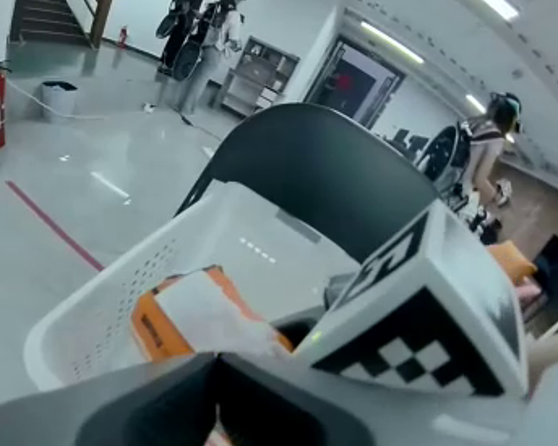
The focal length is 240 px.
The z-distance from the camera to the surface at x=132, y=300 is 21.3 cm.
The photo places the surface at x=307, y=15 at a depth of 313.0 cm.
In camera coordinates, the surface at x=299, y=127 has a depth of 37.9 cm.
